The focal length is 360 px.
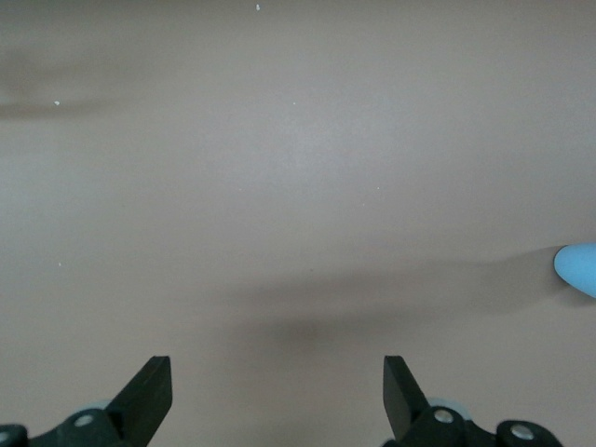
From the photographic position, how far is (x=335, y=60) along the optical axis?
1.666ft

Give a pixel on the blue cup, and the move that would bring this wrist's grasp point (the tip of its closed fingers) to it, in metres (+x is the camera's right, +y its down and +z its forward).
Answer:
(577, 269), offset (0.371, -0.007, 0.301)

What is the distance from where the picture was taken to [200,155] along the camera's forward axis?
53.3cm

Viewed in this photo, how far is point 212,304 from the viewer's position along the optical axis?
0.56 m

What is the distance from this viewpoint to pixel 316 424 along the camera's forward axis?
0.56 m

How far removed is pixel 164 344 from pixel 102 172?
0.923 ft

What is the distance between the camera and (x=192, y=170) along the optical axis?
53.6 centimetres

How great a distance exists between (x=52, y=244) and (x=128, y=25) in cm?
35.1

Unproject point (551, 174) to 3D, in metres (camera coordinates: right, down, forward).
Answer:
(0.355, -0.075, 0.506)

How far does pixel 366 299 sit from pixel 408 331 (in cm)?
8.1

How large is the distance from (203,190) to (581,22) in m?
0.57

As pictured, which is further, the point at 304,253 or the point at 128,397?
the point at 304,253

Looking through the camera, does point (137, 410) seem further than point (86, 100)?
No

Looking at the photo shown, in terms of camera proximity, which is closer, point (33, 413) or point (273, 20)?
point (273, 20)

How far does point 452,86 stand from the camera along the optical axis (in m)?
0.50

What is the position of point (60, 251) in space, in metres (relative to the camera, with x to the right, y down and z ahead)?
(-0.378, 0.038, 0.562)

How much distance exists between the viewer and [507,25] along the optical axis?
19.27 inches

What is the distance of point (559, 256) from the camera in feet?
1.66
